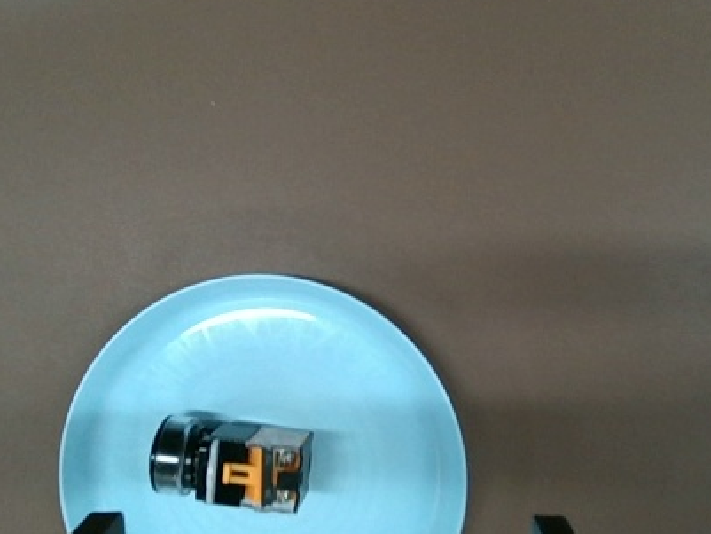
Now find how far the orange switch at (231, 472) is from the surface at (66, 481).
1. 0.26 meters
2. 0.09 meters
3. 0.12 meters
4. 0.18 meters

2. 0.09 meters

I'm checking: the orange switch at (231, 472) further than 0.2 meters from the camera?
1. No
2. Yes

2. Yes

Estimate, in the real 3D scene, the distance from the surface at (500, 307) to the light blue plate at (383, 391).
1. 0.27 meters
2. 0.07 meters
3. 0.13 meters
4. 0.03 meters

2. 0.07 meters

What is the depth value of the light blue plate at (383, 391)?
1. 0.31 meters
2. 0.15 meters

1. 0.31 meters

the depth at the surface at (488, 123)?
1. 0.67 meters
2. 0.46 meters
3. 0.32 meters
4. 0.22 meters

3. 0.32 meters

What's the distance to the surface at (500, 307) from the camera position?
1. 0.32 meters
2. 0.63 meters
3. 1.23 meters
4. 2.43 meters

1. 0.32 meters

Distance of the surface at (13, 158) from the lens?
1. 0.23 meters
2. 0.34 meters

2. 0.34 meters

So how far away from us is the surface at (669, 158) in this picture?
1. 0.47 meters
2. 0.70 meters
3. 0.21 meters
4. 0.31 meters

4. 0.31 meters

